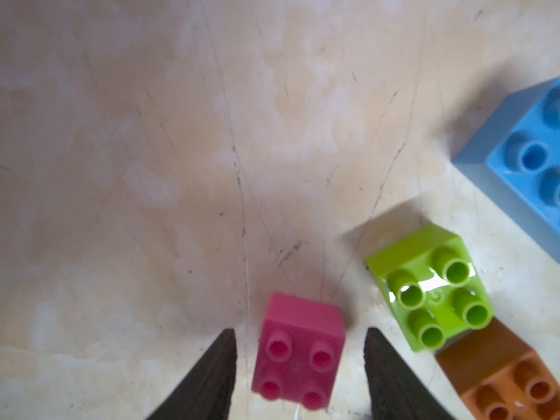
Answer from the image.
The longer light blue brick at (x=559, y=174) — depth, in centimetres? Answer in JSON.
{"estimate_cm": 6.7}

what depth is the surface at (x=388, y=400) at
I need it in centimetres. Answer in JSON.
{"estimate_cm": 6.7}

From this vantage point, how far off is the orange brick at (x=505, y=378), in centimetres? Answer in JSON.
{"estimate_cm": 8.0}

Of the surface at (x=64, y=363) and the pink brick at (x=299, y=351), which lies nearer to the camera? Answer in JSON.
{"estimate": "pink brick at (x=299, y=351)"}

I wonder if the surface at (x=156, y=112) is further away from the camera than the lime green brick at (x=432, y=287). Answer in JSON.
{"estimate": true}

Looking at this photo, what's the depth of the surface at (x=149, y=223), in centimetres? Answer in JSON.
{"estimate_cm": 10.9}

